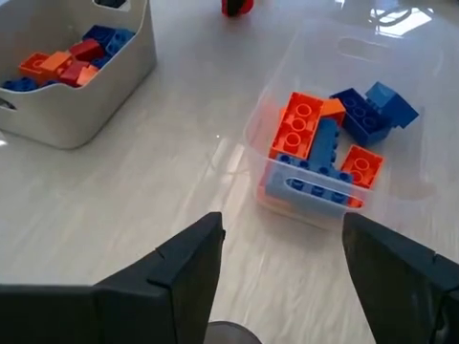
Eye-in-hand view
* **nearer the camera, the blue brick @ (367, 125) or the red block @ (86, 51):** the blue brick
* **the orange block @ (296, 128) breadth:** 3.2 cm
